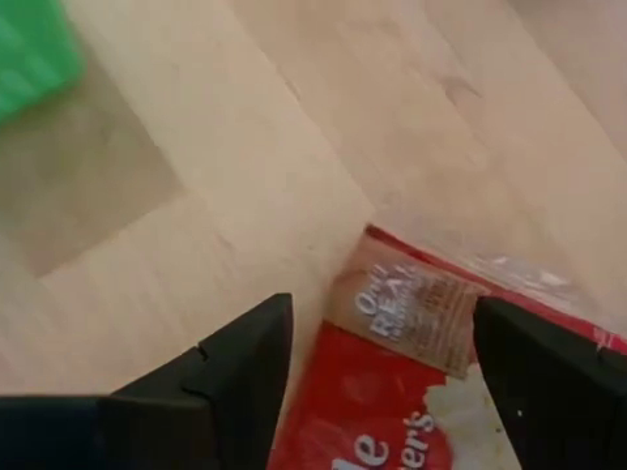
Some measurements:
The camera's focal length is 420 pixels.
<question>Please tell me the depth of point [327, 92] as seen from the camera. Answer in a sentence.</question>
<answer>The range from the camera to point [327, 92] is 15.7 cm.</answer>
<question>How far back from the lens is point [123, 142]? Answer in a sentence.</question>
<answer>Along the camera's viewing axis, point [123, 142] is 14.7 cm out.</answer>
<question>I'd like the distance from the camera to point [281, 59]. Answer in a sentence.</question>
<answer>The distance from the camera to point [281, 59] is 15.8 cm.</answer>
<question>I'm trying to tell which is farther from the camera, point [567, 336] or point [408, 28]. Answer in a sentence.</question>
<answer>Between point [567, 336] and point [408, 28], the more distant from the lens is point [408, 28].</answer>
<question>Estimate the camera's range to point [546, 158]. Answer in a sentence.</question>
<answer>Point [546, 158] has a depth from the camera of 15.7 cm.</answer>
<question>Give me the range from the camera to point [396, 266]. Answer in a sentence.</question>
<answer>Point [396, 266] sits 14.1 cm from the camera.</answer>
